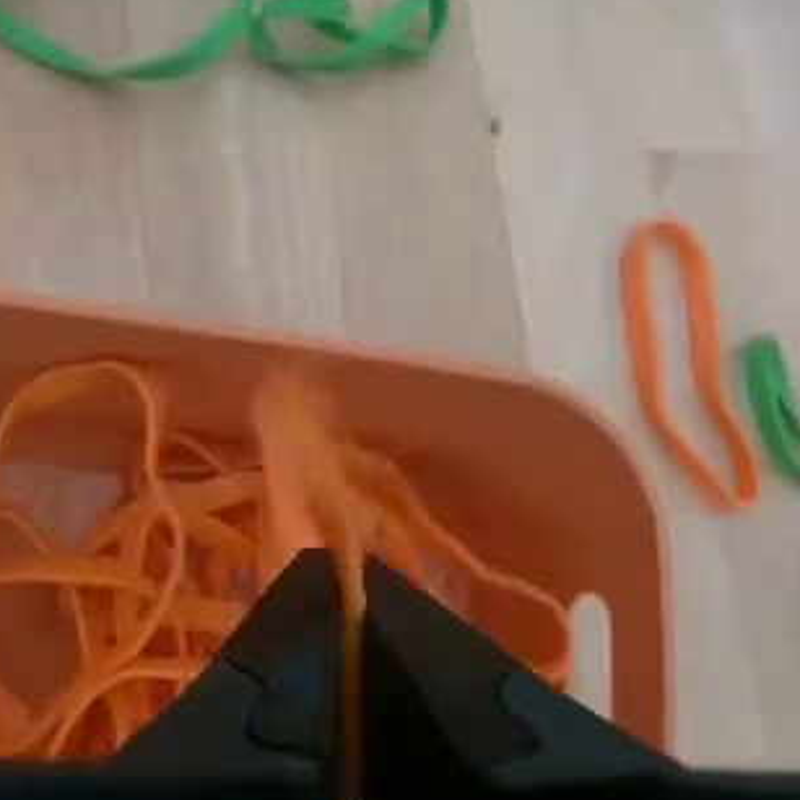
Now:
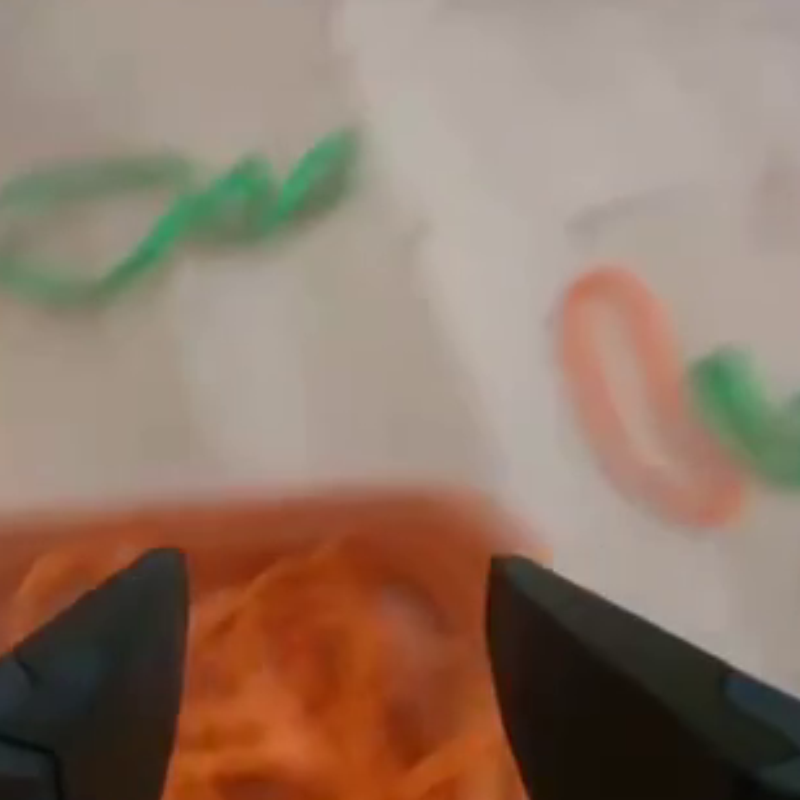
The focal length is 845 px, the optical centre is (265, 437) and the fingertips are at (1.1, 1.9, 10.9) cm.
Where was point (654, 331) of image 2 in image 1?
[707, 296]
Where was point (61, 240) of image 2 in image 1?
[77, 4]
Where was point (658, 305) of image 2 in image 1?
[714, 271]
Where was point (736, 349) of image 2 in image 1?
[779, 340]
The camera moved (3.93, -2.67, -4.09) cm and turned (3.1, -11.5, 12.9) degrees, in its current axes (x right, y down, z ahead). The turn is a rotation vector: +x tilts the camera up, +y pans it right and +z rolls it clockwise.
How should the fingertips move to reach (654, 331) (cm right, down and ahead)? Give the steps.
Match in image 1: (707, 296)
Lens distortion: small
Corrected for the turn = (707, 296) rotated by (-3.1, 11.5, -12.9) degrees = (898, 200)
Shift in x = 898 − 654 = 244 px
Pixels from centre = 898 − 265 = 633 px
Depth = (focal length × move right − pixels from centre × move ahead) / shift = (845 × 3.93 − 633 × (-4.09)) / 244 = (3320.85 − (-2588.97)) / 244 = 5909.82 / 244 = 24.2 cm
Right of the camera = (x − centre x) × depth / focal length = (654 − 265) × 24.2 / 845 = 11.1 cm
Down from the camera = (y − centre y) × depth / focal length = (331 − 437) × 24.2 / 845 = -3.0 cm
Offset = (right, down, depth) − fingertips = (11.1, -3.0, 24.2) − (1.1, 1.9, 10.9) = (10.0, -4.9, 13.3) cm
Between the fingers? no
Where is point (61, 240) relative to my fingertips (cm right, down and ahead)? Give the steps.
Match in image 1: (77, 4)
Lens distortion: small
Corrected for the turn = (77, 4) rotated by (-3.1, 11.5, -12.9) degrees = (170, 104)
Shift in y = 104 − 240 = -136 px
Pixels from centre = 104 − 437 = -333 px
Depth = (focal length × move down − pixels from centre × move ahead) / shift = (845 × (-2.67) − (-333) × (-4.09)) / (-136) = (-2256.15 − 1361.97) / (-136) = -3618.12 / (-136) = 26.6 cm
Right of the camera = (x − centre x) × depth / focal length = (61 − 265) × 26.6 / 845 = -6.4 cm
Down from the camera = (y − centre y) × depth / focal length = (240 − 437) × 26.6 / 845 = -6.2 cm
Offset = (right, down, depth) − fingertips = (-6.4, -6.2, 26.6) − (1.1, 1.9, 10.9) = (-7.5, -8.1, 15.7) cm
Between the fingers? no
